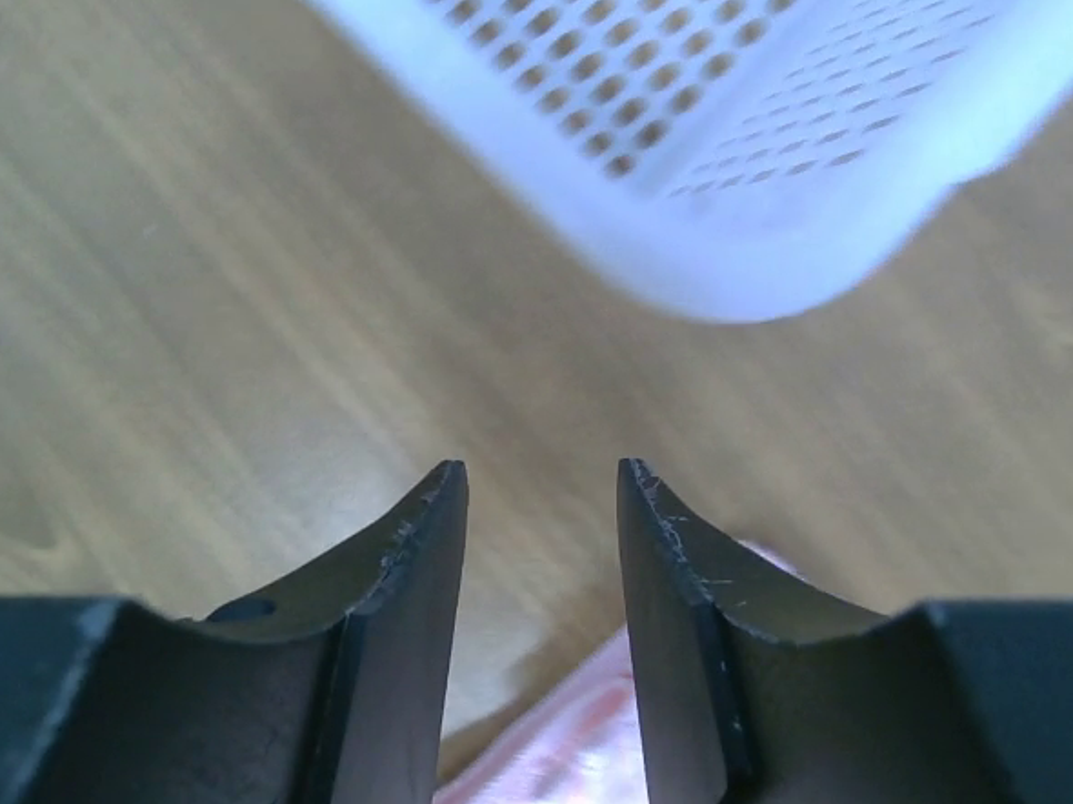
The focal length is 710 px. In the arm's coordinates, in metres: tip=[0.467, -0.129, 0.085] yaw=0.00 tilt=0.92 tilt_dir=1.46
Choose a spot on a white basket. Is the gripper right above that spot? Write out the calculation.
White basket: at (733, 126)
Spot straight below the gripper: (503, 447)
Error right in the picture ≈ 0.070 m
Error up in the picture ≈ 0.098 m
Picture right, in the arm's axes = (cos(yaw), sin(yaw)) = (cos(0.00), sin(0.00)) = (1.000, 0.000)
Picture up, in the arm's axes = (-sin(yaw), cos(yaw)) = (0.000, 1.000)
Move = error right × picture right + error up × picture up = 0.070 × (1.000, 0.000) + 0.098 × (0.000, 1.000) = (0.070, 0.098) m
Goal = tip + move = (0.467, -0.129) + (0.070, 0.098) = (0.537, -0.031) m
Length of the move = √(0.070² + 0.098²) = 0.120 m
Lined up (within 0.02 m)? 0.120 ≥ 0.02, so no
